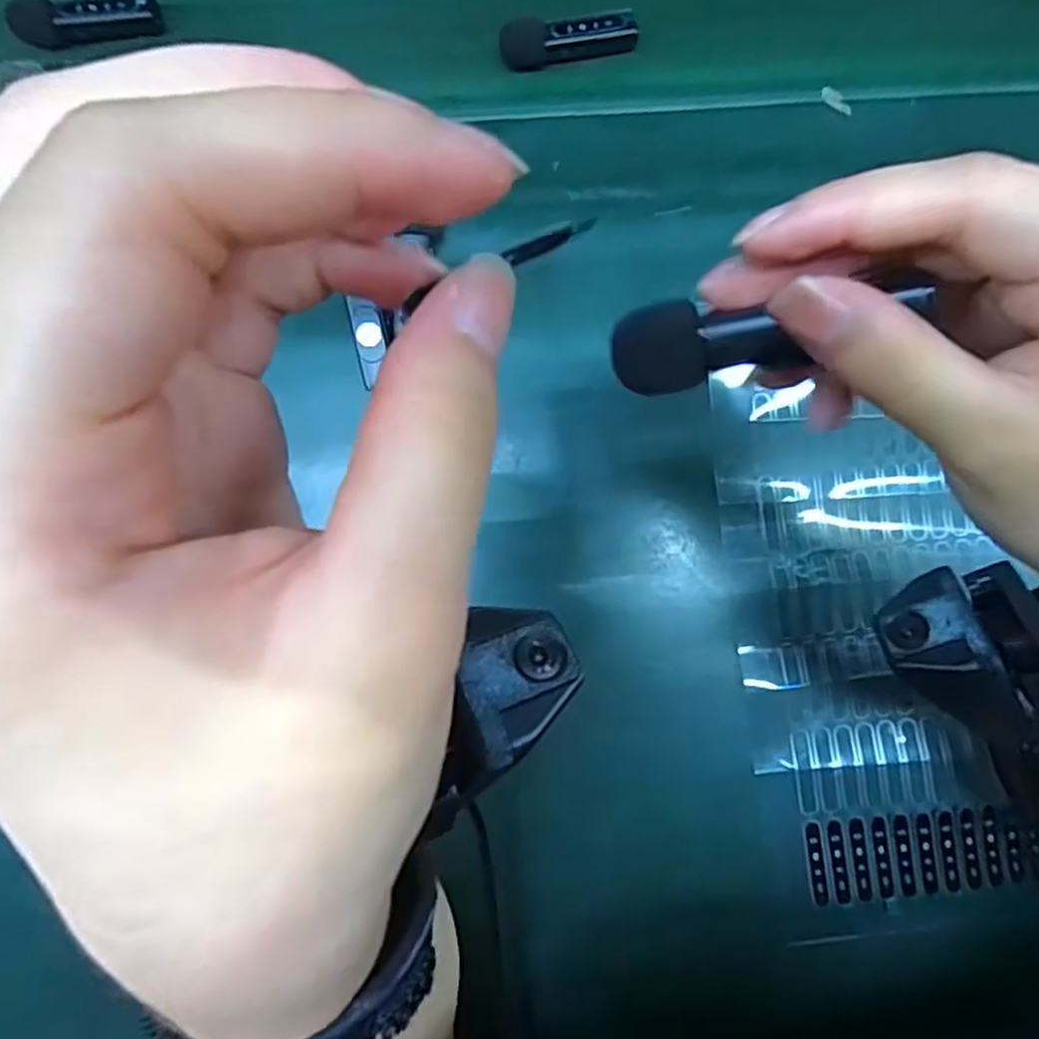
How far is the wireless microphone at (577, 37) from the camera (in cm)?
33.5
